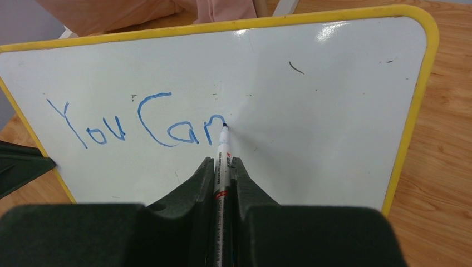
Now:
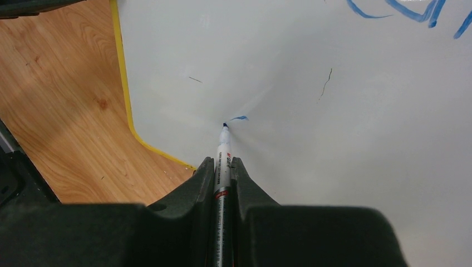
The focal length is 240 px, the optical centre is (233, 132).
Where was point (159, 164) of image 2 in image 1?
hidden
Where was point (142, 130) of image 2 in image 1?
hidden
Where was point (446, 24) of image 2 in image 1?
[202, 141]
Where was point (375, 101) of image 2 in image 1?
hidden
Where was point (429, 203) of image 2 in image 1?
hidden
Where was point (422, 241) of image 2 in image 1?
hidden
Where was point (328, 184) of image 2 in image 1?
hidden
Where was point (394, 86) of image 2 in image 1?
hidden
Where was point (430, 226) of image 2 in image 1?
hidden
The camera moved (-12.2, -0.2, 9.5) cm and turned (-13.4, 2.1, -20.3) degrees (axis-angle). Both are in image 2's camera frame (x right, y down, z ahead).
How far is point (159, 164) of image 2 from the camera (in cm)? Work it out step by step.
In image 1: hidden, so can't triangulate
Estimated depth: about 28.5 cm
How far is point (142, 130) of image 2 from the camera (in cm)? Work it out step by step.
In image 1: hidden, so can't triangulate
Estimated depth: about 23.6 cm
